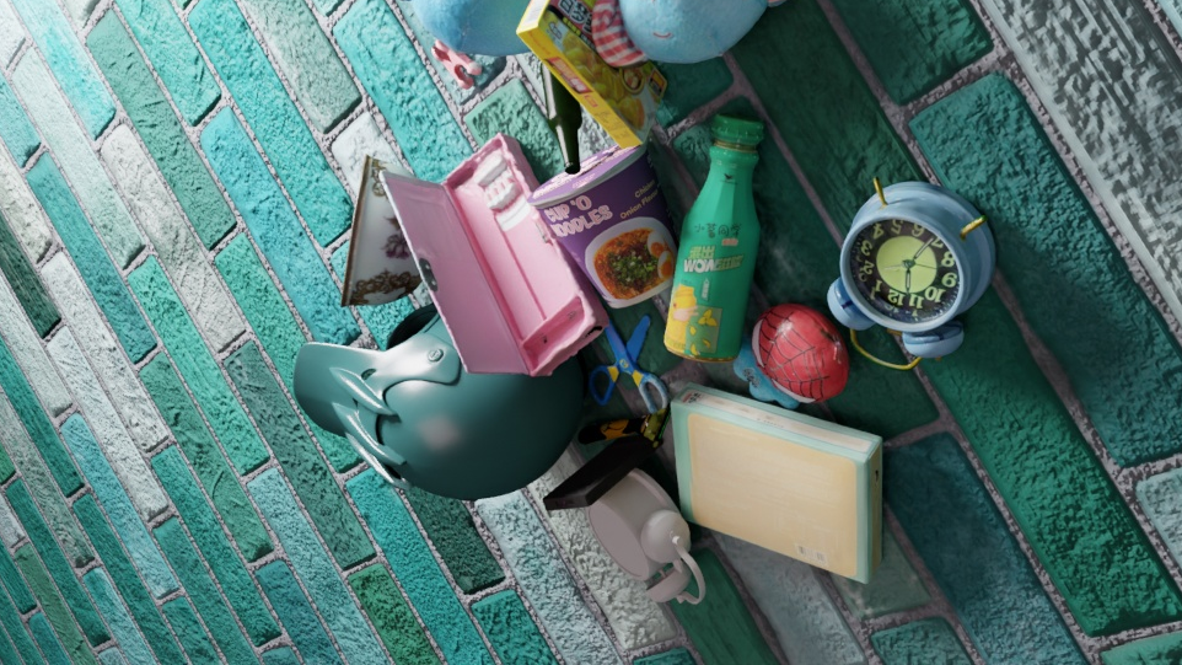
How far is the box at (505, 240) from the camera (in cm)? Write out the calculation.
Edges: (448, 174), (550, 374)
Physical size ≈ 20.7 cm
Size in pixels = sqrt((550 - 448)^2 + (374 - 174)^2) = 225 px
Focal length ≈ 1130 px
Distance from the camera = focal length * physical size / size in pixels = 1130 * 20.7 / 225 = 104.0 cm
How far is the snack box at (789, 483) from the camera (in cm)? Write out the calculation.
Edges: (673, 451), (883, 513)
Physical size ≈ 19.9 cm
Size in pixels = sqrt((883 - 673)^2 + (513 - 451)^2) = 219 px
Distance from the camera = focal length * physical size / size in pixels = 1130 * 19.9 / 219 = 102.7 cm
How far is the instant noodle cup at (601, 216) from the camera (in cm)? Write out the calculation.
Edges: (587, 159), (659, 294)
Physical size ≈ 13.6 cm
Size in pixels = sqrt((659 - 587)^2 + (294 - 159)^2) = 153 px
Distance from the camera = focal length * physical size / size in pixels = 1130 * 13.6 / 153 = 100.4 cm
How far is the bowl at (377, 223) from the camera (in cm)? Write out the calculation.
Edges: (382, 161), (360, 306)
Physical size ≈ 15.2 cm
Size in pixels = sqrt((382 - 360)^2 + (306 - 161)^2) = 147 px
Distance from the camera = focal length * physical size / size in pixels = 1130 * 15.2 / 147 = 116.8 cm
